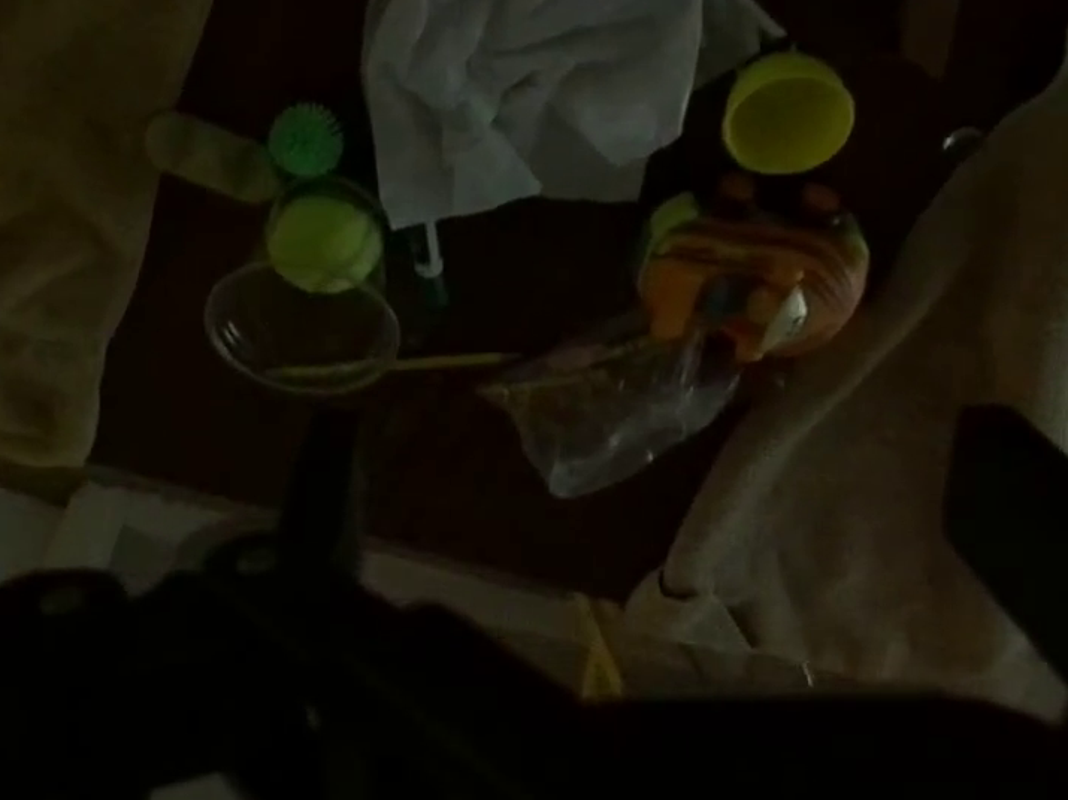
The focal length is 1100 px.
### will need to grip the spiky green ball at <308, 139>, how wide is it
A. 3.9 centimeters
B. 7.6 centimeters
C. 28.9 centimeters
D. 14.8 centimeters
A

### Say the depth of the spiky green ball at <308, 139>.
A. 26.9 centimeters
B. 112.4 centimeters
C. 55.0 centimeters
C

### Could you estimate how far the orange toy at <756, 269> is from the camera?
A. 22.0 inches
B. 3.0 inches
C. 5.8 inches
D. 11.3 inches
A

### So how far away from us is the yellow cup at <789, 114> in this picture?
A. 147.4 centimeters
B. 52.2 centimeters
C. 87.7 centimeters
B

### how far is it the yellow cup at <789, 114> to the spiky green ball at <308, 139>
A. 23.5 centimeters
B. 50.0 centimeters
A

